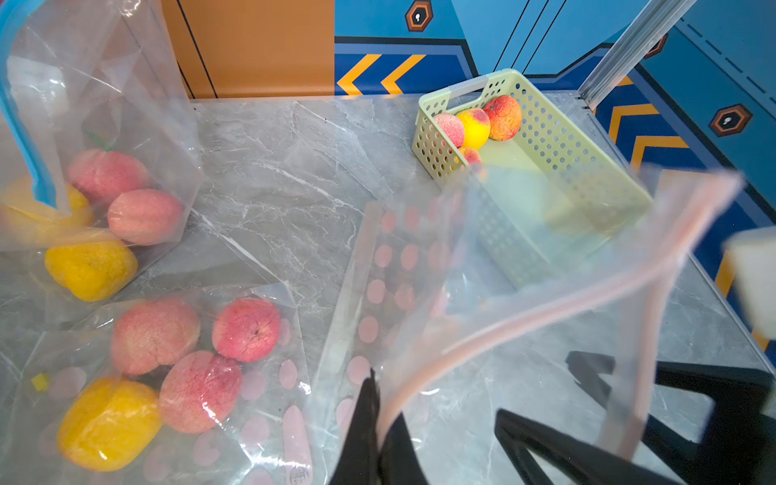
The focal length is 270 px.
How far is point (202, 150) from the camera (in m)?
0.395
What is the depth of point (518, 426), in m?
0.128
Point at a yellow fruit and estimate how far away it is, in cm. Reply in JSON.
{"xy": [111, 423], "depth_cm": 21.3}
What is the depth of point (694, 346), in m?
0.376
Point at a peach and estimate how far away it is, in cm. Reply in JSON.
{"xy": [246, 327], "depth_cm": 25.7}
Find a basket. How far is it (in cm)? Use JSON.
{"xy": [599, 199], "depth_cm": 41.2}
